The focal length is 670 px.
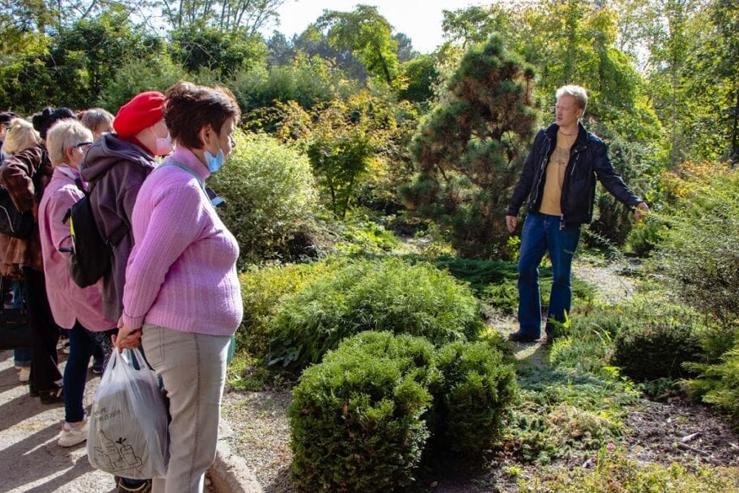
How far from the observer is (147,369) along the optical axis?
2.77m

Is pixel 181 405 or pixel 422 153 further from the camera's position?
pixel 422 153

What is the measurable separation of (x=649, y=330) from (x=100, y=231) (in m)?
3.52

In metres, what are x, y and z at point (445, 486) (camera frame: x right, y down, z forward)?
(0.37, 1.18, 3.27)

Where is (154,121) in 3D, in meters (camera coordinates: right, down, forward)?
(-1.01, -0.58, 3.14)

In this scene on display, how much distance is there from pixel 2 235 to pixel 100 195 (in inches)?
89.4

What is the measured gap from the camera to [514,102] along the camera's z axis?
28.5ft

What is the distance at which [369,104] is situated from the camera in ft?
45.4

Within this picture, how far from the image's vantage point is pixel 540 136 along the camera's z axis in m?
5.67

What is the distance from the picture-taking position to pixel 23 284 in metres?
4.74

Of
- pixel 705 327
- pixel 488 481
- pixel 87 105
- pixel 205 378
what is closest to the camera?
pixel 205 378

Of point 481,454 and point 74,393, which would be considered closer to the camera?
point 481,454

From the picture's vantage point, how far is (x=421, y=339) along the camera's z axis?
3.73 meters

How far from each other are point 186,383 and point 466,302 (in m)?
2.71

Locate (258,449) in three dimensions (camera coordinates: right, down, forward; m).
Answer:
(-0.63, 1.15, 3.77)

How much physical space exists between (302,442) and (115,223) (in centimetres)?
135

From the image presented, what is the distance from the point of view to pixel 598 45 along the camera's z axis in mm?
16304

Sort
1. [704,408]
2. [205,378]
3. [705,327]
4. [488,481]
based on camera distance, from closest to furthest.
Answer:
[205,378] → [488,481] → [704,408] → [705,327]

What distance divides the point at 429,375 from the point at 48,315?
2908mm

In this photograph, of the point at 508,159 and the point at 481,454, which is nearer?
the point at 481,454

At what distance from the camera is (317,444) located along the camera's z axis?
298 centimetres

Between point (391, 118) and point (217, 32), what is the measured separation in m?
12.9

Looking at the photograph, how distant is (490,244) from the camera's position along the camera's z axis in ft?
29.1
